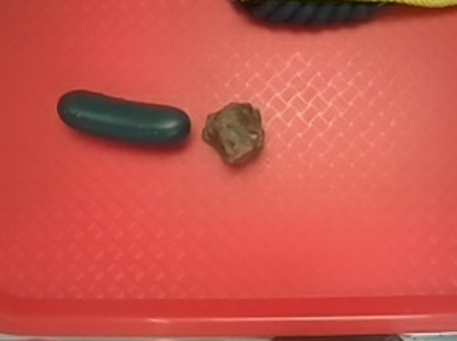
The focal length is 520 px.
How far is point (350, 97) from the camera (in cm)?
29.6
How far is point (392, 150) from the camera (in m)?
0.294
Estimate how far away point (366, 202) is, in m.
0.292
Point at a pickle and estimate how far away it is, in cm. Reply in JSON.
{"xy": [124, 117], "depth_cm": 27.4}
